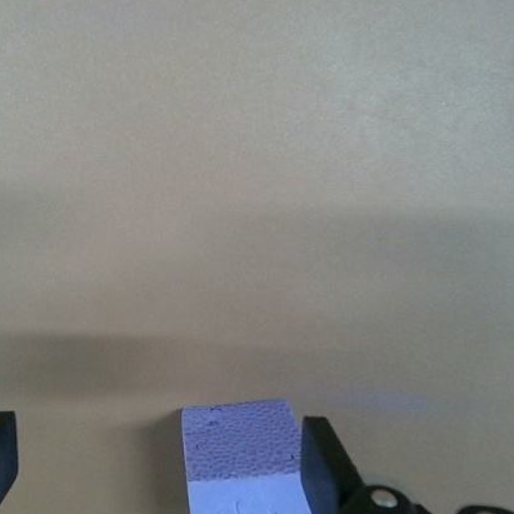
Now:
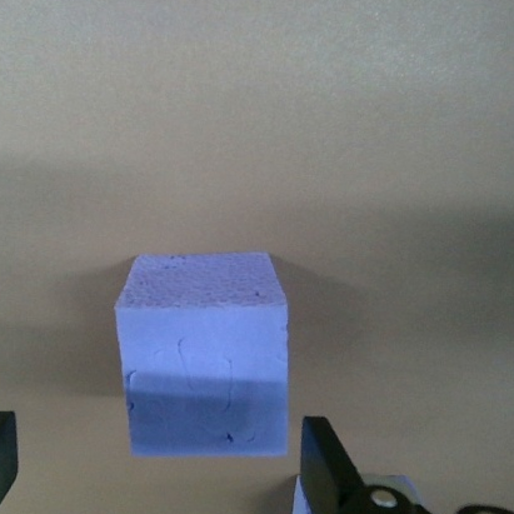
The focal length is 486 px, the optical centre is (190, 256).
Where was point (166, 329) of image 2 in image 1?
[228, 495]
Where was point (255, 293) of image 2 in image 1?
[291, 456]
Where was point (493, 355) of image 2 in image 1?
[466, 466]
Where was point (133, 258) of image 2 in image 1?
[179, 411]
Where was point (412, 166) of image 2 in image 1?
[396, 330]
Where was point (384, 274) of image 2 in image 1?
[378, 410]
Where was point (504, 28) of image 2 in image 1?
[457, 230]
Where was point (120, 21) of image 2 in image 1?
[168, 234]
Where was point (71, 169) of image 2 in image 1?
[127, 345]
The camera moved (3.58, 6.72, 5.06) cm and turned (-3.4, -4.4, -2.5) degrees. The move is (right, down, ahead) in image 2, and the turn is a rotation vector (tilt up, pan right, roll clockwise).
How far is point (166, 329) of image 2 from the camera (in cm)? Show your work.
In image 1: (228, 495)
Lens distortion: small
With the camera's turn undone = (228, 495) rotated by (3.4, 4.4, 2.5) degrees = (255, 464)
Shift in y = 464 − 329 = 135 px
Pixels from centre = 464 − 256 = 208 px
Depth = (focal length × move down − pixels from centre × move ahead) / shift = (486 × 6.72 − 208 × 5.06) / 135 = (3265.92 − 1052.48) / 135 = 2213.44 / 135 = 16.4 cm
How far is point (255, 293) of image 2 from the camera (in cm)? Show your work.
In image 1: (291, 456)
Lens distortion: small
With the camera's turn undone = (291, 456) rotated by (3.4, 4.4, 2.5) degrees = (320, 431)
Shift in y = 431 − 293 = 138 px
Pixels from centre = 431 − 256 = 175 px
Depth = (focal length × move down − pixels from centre × move ahead) / shift = (486 × 6.72 − 175 × 5.06) / 138 = (3265.92 − 885.5) / 138 = 2380.42 / 138 = 17.2 cm
